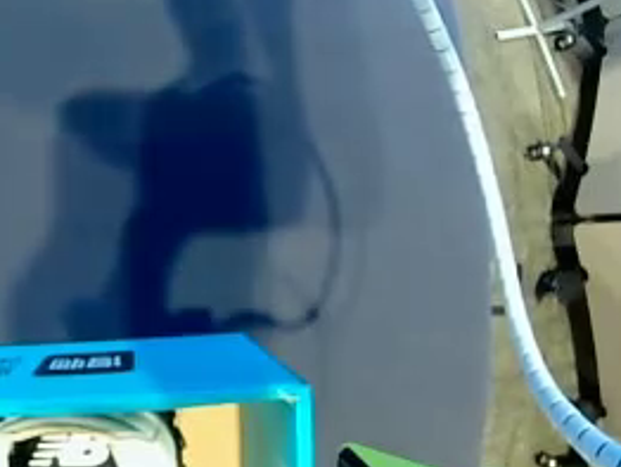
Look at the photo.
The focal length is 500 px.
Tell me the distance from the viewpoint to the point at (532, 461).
59.7 inches

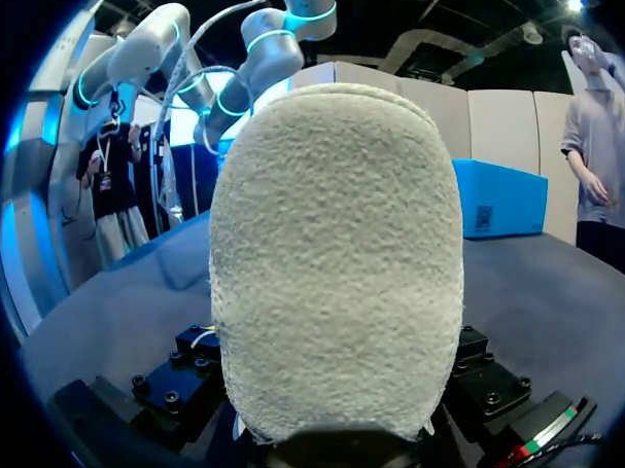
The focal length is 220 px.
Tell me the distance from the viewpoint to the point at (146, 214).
80.4 inches

